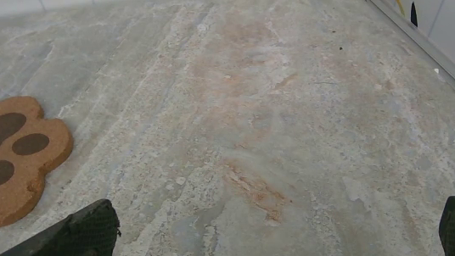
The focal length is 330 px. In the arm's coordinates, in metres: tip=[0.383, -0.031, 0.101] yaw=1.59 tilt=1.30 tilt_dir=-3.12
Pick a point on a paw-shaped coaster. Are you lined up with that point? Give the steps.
Paw-shaped coaster: pixel (22, 154)
Where the gripper would land if lowered vertically: below the image
Gap right in the image ≈ -0.176 m
Gap up in the image ≈ 0.091 m
Image right, in the arm's axes = (cos(yaw), sin(yaw)) = (cos(1.59), sin(1.59)) = (-0.019, 1.000)
Image up, in the arm's axes = (-sin(yaw), cos(yaw)) = (-1.000, -0.019)
Move = gap right × image right + gap up × image up = -0.176 × (-0.019, 1.000) + 0.091 × (-1.000, -0.019) = (-0.088, -0.178) m
Target = tip + move = (0.383, -0.031) + (-0.088, -0.178) = (0.295, -0.209) m
Distance to move = √((-0.088)² + (-0.178)²) = 0.199 m
Lined up (within 0.02 m)? 0.199 ≥ 0.02, so no
